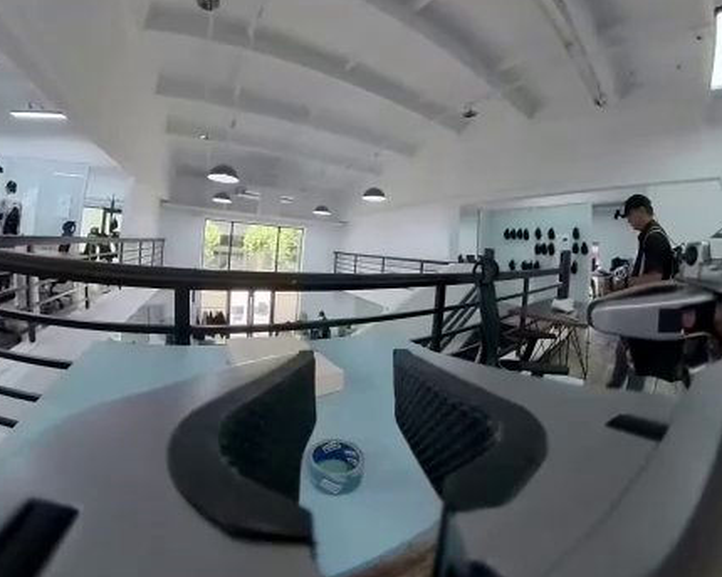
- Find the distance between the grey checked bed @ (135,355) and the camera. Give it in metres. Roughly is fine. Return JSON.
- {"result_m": null}
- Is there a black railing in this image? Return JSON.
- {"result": true}
